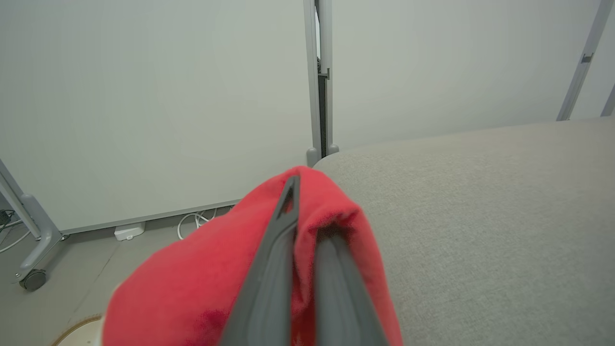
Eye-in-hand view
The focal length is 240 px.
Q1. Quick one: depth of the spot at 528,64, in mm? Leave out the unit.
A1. 823

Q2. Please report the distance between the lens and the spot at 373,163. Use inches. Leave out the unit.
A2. 18.3

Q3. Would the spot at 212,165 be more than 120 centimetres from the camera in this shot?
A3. no

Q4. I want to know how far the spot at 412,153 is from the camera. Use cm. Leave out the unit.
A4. 47.7

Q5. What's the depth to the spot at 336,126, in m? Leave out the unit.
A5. 0.820

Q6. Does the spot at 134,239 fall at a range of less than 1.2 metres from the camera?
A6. yes

